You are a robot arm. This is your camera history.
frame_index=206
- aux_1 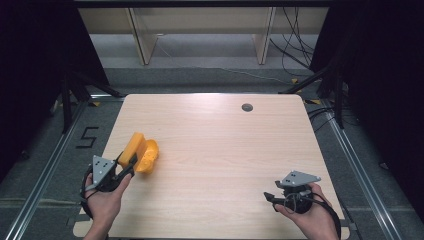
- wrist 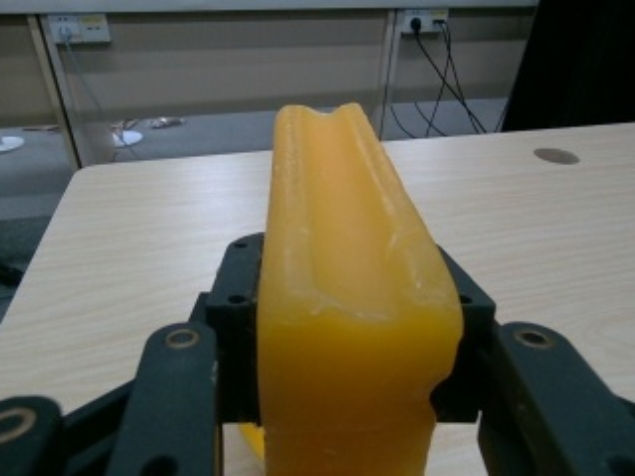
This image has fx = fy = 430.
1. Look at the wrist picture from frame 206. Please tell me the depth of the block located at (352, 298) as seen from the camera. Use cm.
6.8
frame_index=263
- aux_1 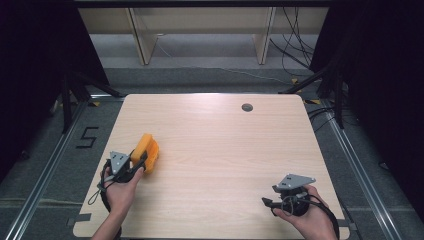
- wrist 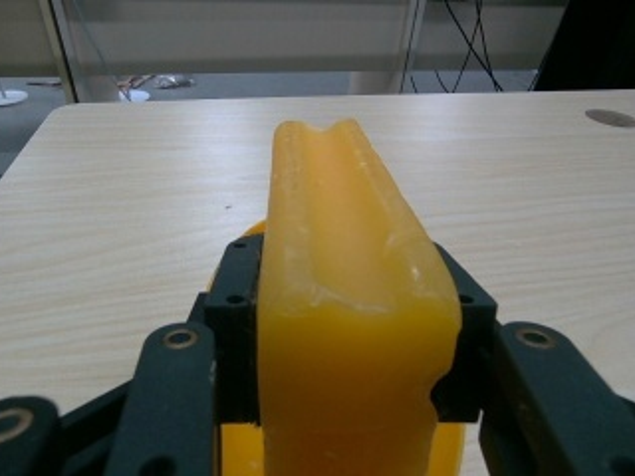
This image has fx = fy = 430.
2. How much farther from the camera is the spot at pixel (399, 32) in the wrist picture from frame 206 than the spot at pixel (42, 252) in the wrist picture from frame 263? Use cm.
144.6
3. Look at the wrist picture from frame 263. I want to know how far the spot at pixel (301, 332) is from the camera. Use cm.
6.4
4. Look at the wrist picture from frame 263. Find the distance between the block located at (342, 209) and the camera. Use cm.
9.1
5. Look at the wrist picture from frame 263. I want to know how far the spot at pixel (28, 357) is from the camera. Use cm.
18.2
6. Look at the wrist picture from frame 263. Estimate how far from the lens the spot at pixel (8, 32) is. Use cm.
124.1
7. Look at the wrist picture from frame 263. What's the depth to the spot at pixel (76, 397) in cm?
17.0
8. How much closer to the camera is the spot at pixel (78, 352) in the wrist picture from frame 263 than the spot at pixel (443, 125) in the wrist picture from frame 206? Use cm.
187.7
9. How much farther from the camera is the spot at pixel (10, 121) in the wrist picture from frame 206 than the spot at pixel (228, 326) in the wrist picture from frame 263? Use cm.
129.8
